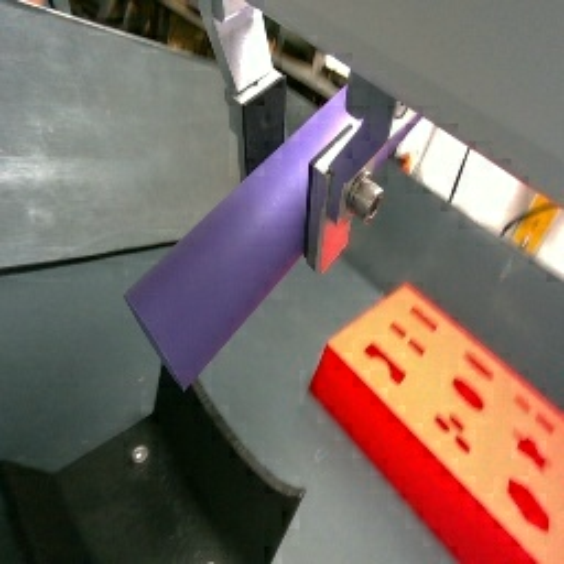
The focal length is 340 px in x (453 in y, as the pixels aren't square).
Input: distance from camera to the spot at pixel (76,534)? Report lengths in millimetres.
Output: About 192 mm.
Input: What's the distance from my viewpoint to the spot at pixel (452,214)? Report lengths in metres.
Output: The spot at pixel (452,214) sits about 0.522 m away.
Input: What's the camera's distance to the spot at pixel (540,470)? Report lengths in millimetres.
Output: It's roughly 324 mm from the lens.
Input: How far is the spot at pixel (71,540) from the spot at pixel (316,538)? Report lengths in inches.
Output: approx 6.3 in
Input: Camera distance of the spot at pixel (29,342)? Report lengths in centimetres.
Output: Estimated at 27.3 cm.
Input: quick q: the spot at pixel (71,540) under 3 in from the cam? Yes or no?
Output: No.
